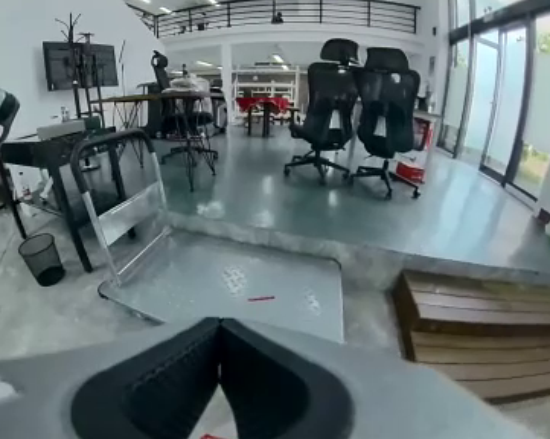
**Question:** Please identify which of the black waste bin near (40,255) and point (271,165) is nearest the camera.
**Answer:** the black waste bin near (40,255)

**Question:** The flat checker-plate metal platform near (229,275) further away than point (128,32)?
**Answer:** no

**Question:** Find the distance between point (78,102) and the camera.
**Answer:** roughly 167 cm

**Question:** In the actual world, the black waste bin near (40,255) is how far from the flat checker-plate metal platform near (229,275)?
**Answer:** roughly 110 cm

**Question:** Which one's nearer, point (364,70) or point (93,11)?
**Answer:** point (364,70)

